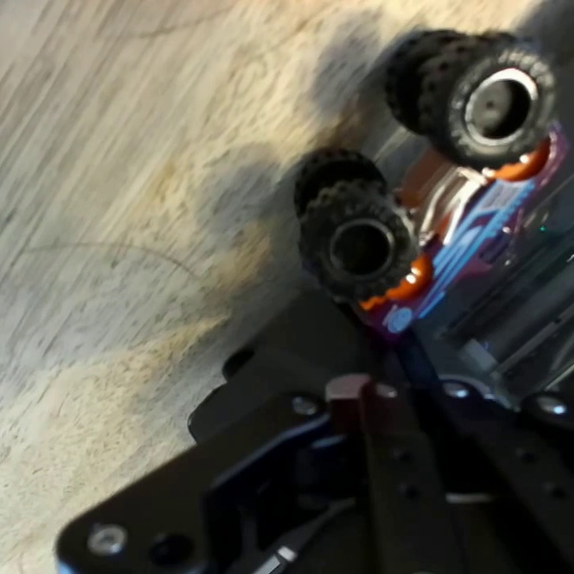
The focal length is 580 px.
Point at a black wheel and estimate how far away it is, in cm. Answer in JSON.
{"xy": [359, 244], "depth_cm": 13.5}
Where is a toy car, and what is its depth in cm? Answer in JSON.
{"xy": [391, 244], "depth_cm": 13.4}
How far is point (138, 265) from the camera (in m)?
0.17
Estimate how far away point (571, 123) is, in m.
0.17
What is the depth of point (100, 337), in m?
0.18
